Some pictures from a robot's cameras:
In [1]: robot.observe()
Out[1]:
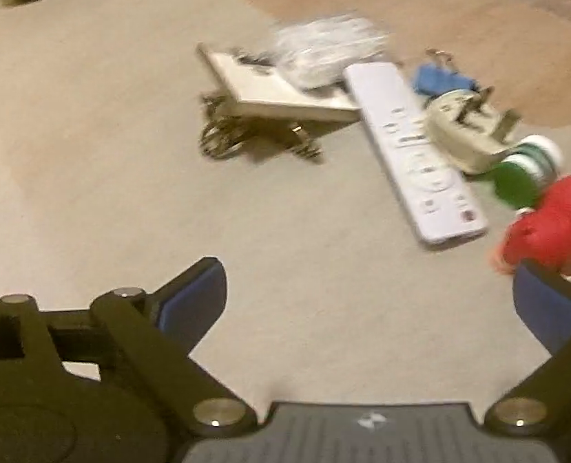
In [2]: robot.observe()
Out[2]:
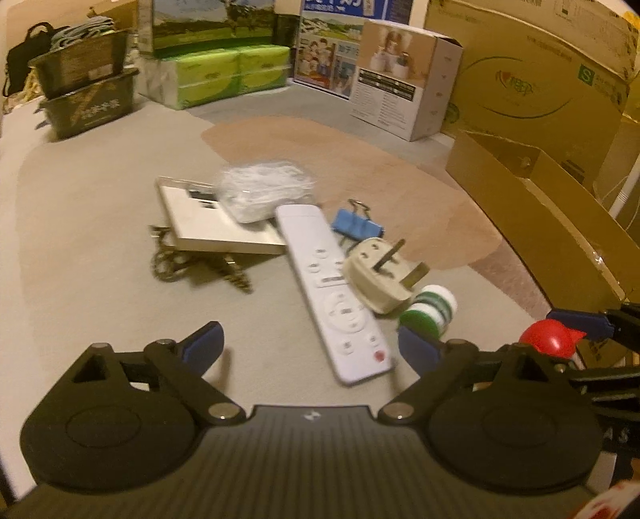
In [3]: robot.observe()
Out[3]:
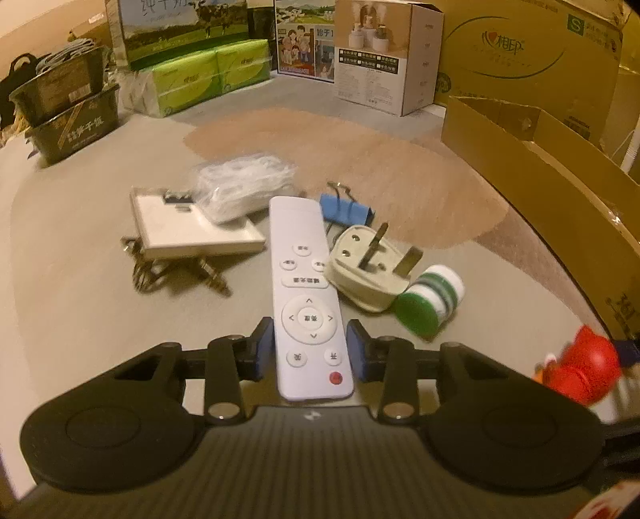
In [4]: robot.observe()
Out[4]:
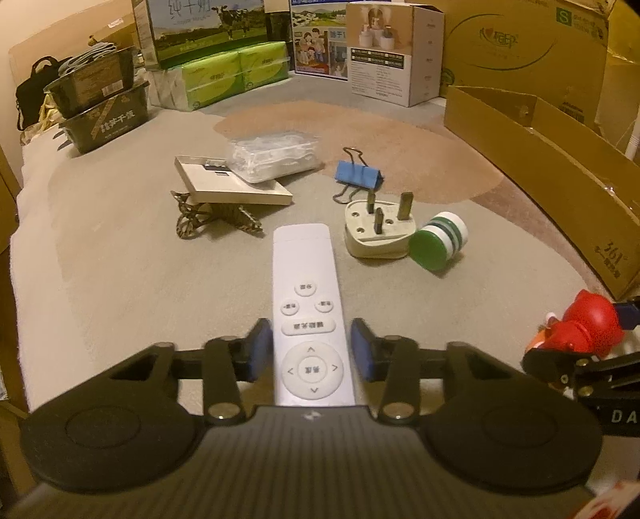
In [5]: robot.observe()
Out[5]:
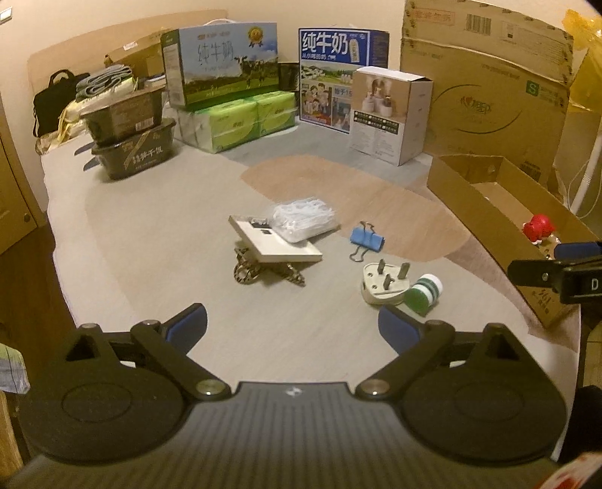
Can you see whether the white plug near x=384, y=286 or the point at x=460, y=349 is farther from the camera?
white plug near x=384, y=286
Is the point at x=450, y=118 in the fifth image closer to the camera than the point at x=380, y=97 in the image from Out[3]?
no
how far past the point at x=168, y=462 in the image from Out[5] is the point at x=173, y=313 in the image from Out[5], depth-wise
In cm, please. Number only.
23.9
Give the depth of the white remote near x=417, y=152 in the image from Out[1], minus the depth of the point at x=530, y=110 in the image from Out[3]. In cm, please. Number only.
-4.9
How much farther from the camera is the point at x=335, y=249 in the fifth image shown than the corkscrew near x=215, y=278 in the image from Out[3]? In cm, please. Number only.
16.8
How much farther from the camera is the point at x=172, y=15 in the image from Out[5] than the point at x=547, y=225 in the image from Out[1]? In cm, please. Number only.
96.7
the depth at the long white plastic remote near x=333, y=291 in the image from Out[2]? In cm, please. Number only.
19.3
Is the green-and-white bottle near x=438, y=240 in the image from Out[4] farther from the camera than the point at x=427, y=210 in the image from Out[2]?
no
